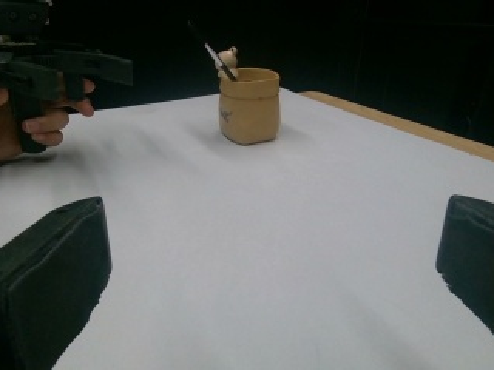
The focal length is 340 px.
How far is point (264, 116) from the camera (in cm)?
39.6
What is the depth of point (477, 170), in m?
0.351
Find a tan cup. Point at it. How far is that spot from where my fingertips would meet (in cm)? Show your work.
Where the fingertips would meet: at (268, 204), depth ≈ 11.2 cm
Tan cup: at (250, 110), depth ≈ 39.0 cm
Forward = object depth − fingertip depth = 39.0 − 11.2 = 27.8 cm
Right of the fingertips ≈ 0.2 cm
Down from the fingertips ≈ -9.3 cm
Straight-line distance = √(forward² + right² + down²) = √(27.8² + 0.2² + (-9.3)²) = 29.3 cm
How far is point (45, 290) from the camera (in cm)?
6.2
